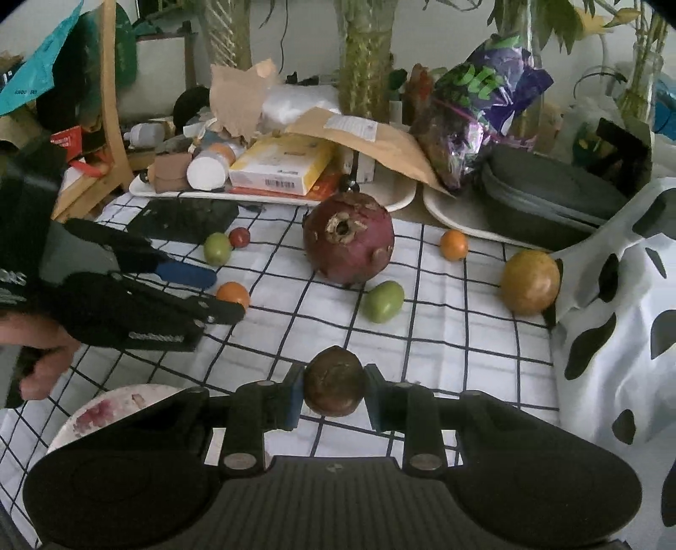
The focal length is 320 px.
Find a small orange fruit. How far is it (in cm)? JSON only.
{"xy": [453, 244], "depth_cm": 28.1}
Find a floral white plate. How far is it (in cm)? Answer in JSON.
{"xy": [110, 413], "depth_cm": 17.1}
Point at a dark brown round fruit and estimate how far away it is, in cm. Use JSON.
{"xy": [336, 382], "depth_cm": 12.7}
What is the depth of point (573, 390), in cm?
17.8
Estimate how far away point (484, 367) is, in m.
0.216
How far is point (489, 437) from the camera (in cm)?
6.2
